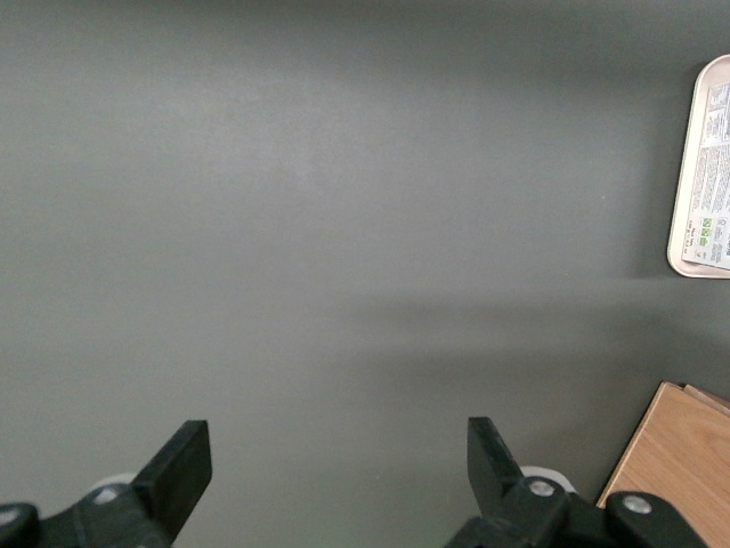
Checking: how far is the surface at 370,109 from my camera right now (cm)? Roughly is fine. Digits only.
53
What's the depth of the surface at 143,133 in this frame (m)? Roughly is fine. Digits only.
0.53
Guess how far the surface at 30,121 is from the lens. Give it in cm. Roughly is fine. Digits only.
53
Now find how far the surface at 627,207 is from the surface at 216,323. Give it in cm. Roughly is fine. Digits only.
54
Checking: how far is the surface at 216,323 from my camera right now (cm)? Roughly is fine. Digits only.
58
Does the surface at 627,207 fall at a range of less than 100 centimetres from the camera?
yes
